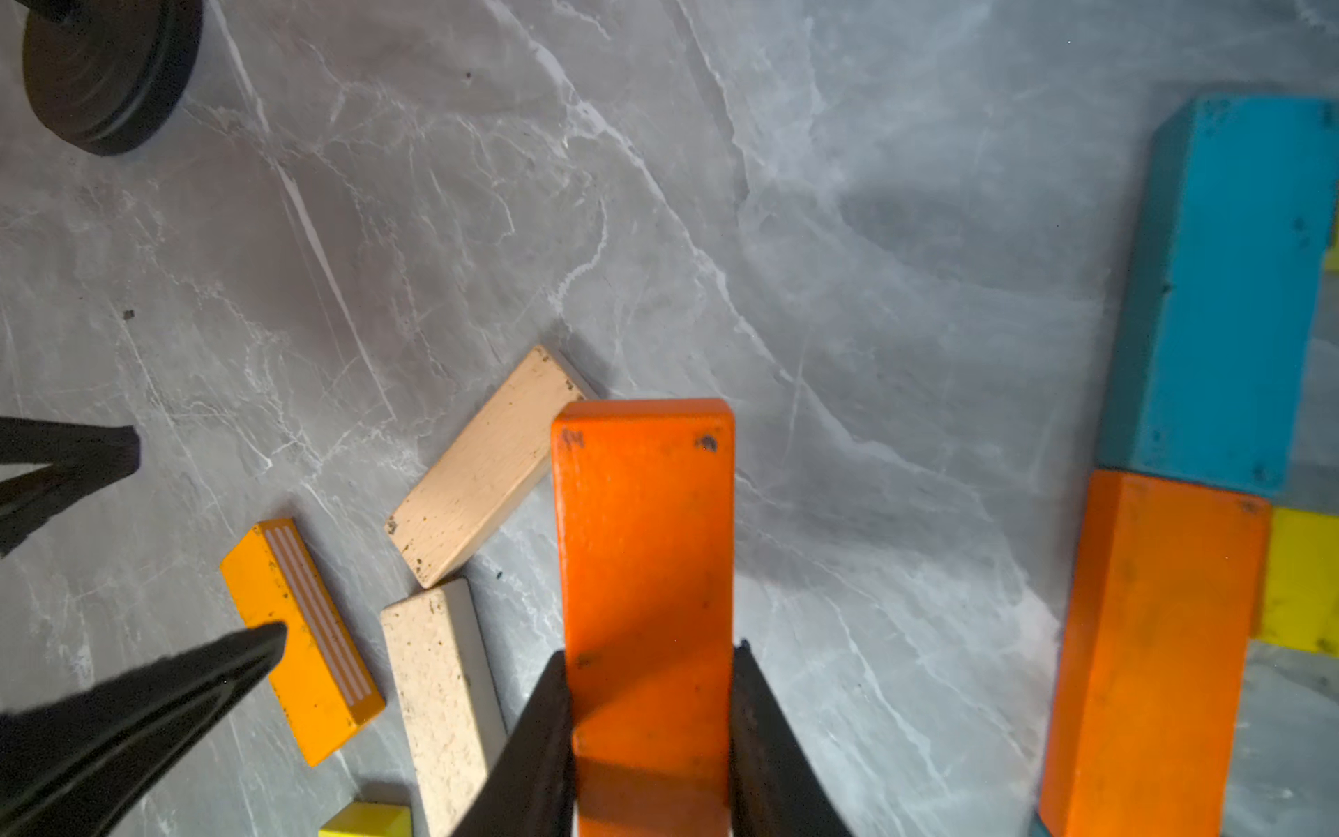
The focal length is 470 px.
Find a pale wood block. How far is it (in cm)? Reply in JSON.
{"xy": [490, 466], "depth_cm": 16.6}
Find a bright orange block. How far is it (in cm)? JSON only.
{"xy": [323, 684], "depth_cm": 18.1}
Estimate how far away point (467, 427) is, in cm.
17.0
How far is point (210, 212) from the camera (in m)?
0.234
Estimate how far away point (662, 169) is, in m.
0.172
